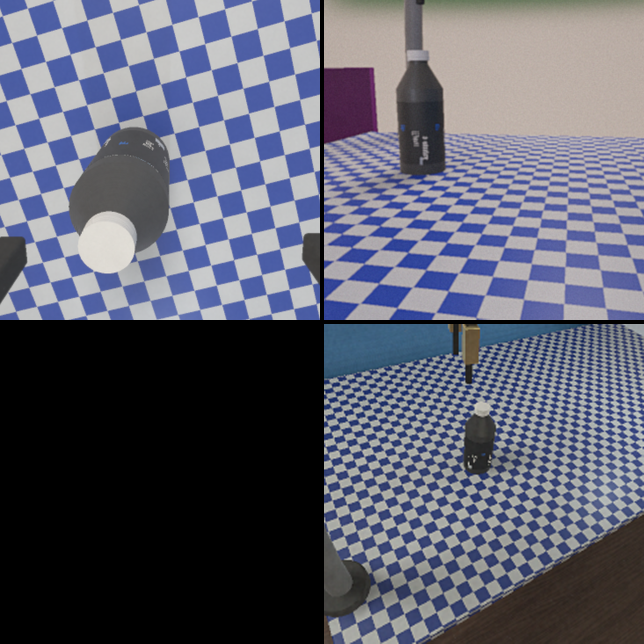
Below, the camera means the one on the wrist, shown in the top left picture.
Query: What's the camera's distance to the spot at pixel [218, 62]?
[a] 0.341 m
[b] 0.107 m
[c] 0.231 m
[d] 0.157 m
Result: a
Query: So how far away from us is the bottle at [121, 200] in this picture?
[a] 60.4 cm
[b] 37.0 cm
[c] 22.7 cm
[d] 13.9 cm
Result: c
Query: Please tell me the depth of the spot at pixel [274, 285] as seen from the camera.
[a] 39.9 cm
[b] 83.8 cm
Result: a
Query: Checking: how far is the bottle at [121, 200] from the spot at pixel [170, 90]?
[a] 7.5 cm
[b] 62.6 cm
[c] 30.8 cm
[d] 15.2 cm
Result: d
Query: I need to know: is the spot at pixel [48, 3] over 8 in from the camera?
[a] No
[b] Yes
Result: b
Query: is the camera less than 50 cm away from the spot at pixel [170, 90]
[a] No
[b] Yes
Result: b
